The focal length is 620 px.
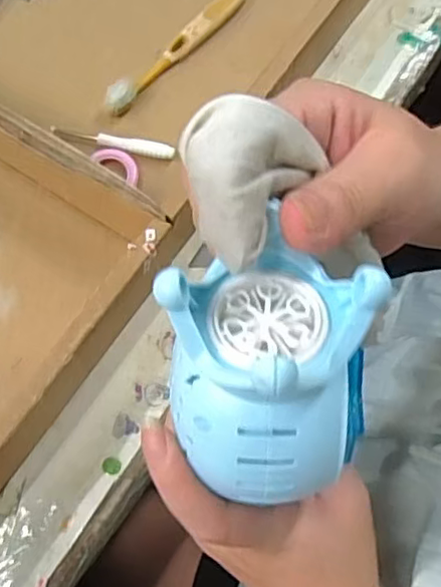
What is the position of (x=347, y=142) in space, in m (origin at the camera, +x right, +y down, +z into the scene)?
(0.041, -0.049, 0.216)

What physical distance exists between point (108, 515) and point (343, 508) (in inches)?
6.05

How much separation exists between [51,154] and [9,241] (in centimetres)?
6.8

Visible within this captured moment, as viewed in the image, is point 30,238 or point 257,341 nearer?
point 257,341

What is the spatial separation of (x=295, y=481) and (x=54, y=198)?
0.276m

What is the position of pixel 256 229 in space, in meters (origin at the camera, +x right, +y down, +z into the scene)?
(0.010, -0.018, 0.182)

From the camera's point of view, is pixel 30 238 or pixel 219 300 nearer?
pixel 219 300

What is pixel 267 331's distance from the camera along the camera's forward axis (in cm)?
18.9

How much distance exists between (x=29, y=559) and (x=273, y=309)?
0.760ft

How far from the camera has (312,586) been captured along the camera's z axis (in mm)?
244

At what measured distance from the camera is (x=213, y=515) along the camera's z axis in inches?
8.15

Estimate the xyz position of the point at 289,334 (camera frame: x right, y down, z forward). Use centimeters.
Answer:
(2.0, 1.3, 18.8)

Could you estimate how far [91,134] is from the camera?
41.9 cm

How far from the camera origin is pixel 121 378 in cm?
36.6

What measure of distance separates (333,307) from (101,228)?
23.5 cm

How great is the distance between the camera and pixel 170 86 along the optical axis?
0.431 meters

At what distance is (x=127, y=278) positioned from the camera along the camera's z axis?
0.334 m

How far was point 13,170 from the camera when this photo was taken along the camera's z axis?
41.0 centimetres

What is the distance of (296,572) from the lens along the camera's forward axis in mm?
242

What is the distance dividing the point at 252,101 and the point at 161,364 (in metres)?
0.215
